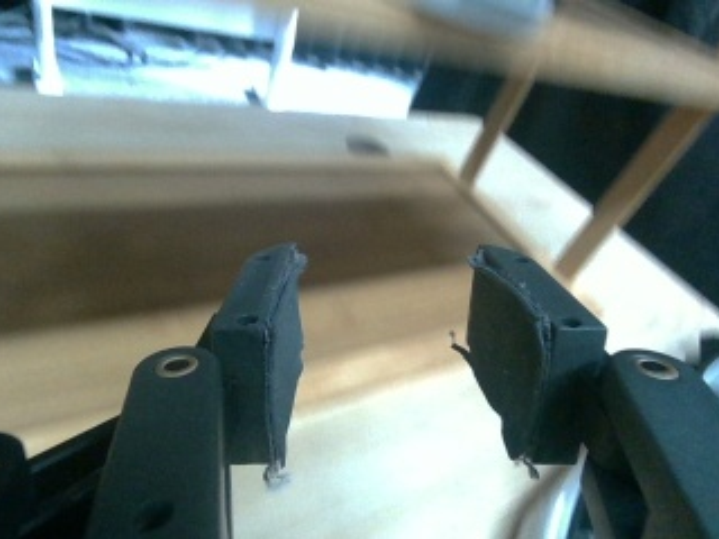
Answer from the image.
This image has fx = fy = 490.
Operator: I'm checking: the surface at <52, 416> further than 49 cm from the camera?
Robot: no
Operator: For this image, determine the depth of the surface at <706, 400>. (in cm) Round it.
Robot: 6 cm
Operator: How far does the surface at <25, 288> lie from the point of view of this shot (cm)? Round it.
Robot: 24 cm
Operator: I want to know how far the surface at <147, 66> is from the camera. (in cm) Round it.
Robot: 181 cm
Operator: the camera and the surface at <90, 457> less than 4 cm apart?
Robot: no
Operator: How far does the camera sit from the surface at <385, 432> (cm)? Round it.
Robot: 26 cm
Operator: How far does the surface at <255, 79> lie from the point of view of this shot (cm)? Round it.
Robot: 205 cm
